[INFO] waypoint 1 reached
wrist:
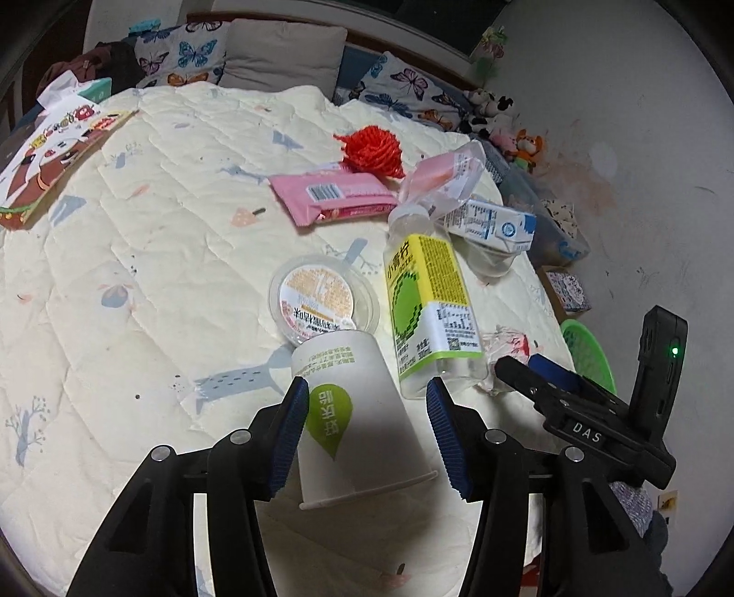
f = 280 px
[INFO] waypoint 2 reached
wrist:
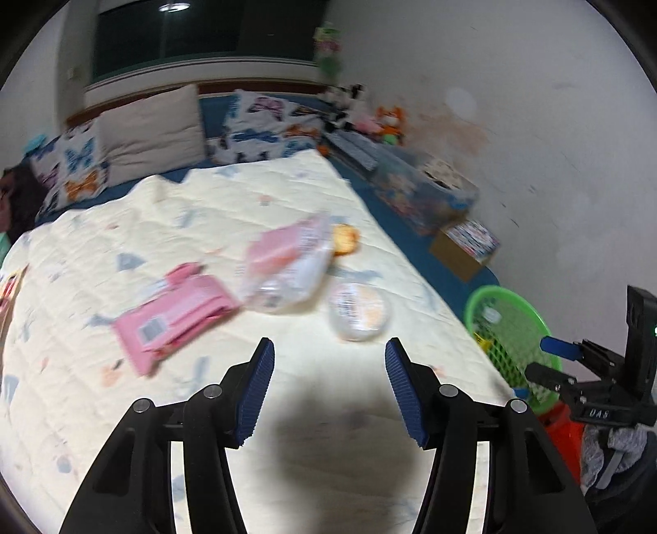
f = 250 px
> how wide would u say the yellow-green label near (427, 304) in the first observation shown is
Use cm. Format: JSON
{"result_cm": 6}
